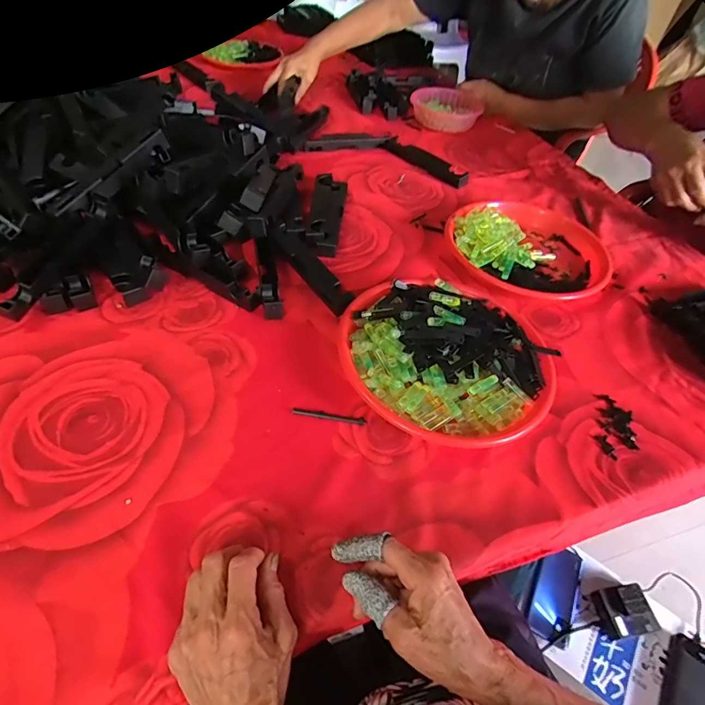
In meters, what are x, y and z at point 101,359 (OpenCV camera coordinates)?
(-0.290, 0.008, 0.504)

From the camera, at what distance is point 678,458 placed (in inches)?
19.30

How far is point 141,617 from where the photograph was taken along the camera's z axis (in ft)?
1.143

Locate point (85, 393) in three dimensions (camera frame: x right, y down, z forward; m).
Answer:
(-0.292, 0.044, 0.477)

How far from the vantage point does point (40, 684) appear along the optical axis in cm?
31.9

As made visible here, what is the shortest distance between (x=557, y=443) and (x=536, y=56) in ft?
2.961

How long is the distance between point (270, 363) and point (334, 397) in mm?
91

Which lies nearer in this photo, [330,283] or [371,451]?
[371,451]

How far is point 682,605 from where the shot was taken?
2.918 ft

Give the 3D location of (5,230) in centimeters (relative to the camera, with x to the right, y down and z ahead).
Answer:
(-47.5, -16.7, 59.7)

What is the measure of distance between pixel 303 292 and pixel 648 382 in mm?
466

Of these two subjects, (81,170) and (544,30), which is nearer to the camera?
(81,170)

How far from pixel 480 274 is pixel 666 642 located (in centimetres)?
69.9

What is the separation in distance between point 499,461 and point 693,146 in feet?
1.942

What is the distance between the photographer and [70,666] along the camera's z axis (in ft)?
1.072

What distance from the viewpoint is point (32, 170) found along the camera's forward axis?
25.96 inches

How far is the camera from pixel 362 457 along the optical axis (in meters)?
0.448

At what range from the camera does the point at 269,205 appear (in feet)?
2.150

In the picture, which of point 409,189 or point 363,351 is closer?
point 363,351

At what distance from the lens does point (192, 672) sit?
29.9 cm

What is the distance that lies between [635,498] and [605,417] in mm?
97

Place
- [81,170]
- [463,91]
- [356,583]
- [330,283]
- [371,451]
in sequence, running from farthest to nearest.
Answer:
1. [463,91]
2. [81,170]
3. [330,283]
4. [371,451]
5. [356,583]

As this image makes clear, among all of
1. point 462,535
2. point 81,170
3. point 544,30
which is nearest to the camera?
point 462,535
